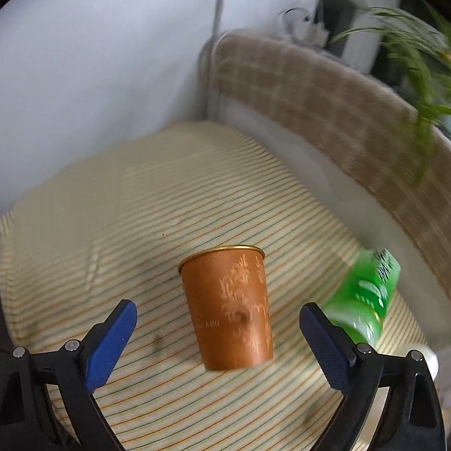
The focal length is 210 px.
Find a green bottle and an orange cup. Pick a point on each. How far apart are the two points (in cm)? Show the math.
Green bottle: at (358, 306), depth ≈ 14.3 cm
Orange cup: at (225, 287), depth ≈ 13.9 cm
Offset across the image ≈ 11.4 cm
Depth offset = 14.3 − 13.9 = 0.4 cm
Straight-line distance = √(offset across the image² + depth offset²) = √(11.4² + 0.4²) = 11.4 cm
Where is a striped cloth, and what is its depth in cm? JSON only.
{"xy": [138, 210], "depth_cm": 24.4}
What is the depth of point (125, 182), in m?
0.268
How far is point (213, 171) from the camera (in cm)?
29.7
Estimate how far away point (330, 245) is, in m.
0.251
